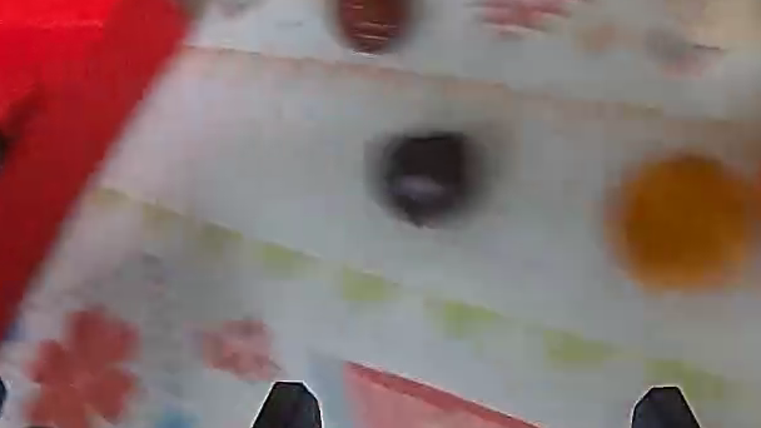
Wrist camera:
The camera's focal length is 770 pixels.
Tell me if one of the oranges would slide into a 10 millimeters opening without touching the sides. nope
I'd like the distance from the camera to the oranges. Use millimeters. approximately 164 millimeters
